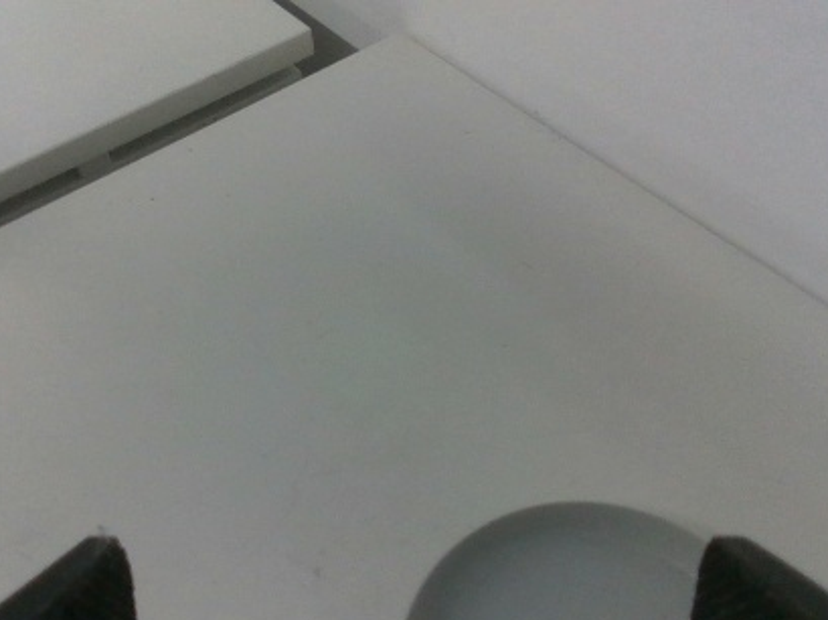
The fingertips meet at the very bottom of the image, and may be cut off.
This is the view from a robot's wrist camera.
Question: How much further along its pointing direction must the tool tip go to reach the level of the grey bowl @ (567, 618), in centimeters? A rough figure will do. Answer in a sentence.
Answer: The approach-axis offset between the TCP and the grey bowl @ (567, 618) is 29 cm.

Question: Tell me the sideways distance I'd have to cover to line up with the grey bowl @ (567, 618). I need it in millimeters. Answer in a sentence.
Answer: In the left-right direction, the grey bowl @ (567, 618) is displaced from the claw by 97 mm right.

